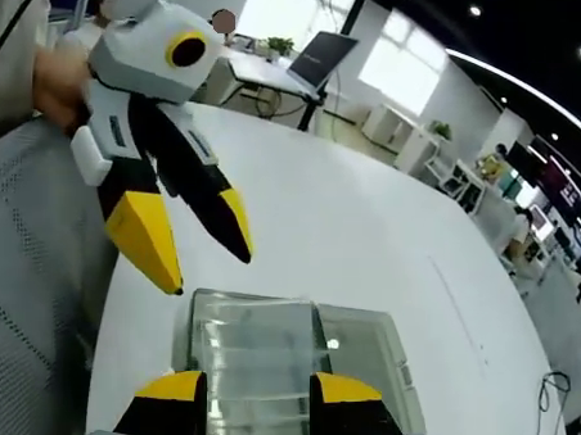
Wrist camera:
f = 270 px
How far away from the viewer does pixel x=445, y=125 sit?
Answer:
139.7 in
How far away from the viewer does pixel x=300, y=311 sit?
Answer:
9.7 in
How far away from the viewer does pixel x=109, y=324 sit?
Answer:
7.5 in
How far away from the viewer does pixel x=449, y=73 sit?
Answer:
166.8 in
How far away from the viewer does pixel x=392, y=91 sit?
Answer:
176.7 in
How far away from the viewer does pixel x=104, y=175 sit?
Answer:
3.8 in
